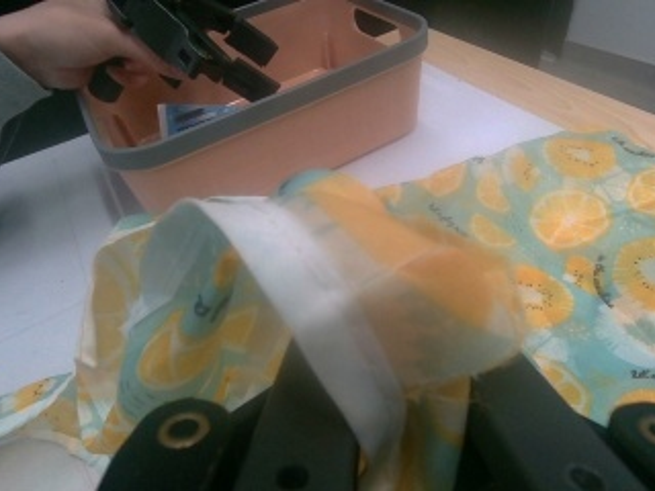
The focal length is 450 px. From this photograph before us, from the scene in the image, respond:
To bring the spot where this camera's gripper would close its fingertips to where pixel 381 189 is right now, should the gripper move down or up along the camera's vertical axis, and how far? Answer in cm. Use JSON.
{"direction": "up", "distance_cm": 4.9}

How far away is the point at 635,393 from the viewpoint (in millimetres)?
210

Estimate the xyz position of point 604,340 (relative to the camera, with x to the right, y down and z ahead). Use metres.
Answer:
(0.146, 0.050, 0.230)

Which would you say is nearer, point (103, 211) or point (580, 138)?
point (580, 138)

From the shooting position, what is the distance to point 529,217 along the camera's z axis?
29.1 centimetres

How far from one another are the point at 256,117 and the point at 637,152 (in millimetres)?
263

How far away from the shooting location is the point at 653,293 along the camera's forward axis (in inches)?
9.39

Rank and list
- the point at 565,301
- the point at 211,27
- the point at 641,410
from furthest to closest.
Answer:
the point at 211,27
the point at 565,301
the point at 641,410

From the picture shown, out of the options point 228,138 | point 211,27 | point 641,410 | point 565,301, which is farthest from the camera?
point 211,27

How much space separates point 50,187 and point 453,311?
471 millimetres

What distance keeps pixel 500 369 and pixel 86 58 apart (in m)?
0.360

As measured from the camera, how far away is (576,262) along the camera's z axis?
0.865 ft

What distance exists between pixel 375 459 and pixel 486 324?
0.028 m

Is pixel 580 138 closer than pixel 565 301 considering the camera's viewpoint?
No

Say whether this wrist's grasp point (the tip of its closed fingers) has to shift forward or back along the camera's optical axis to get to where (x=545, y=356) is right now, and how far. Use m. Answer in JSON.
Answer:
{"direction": "forward", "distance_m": 0.116}

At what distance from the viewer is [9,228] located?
0.399 m

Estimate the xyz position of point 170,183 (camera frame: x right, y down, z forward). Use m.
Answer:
(-0.107, -0.043, 0.306)

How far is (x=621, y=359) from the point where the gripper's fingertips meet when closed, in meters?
0.185

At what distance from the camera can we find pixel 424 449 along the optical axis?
0.068 metres

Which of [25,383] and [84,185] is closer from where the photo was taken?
[25,383]

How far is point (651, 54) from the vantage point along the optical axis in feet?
4.474

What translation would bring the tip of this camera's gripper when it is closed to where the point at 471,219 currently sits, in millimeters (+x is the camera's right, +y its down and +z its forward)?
(86, -24, 185)

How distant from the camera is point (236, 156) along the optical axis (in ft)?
1.044

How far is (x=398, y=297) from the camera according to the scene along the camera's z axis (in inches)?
2.83

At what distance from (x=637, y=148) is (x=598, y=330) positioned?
0.150 m

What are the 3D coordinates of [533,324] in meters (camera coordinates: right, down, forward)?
(0.113, 0.043, 0.242)
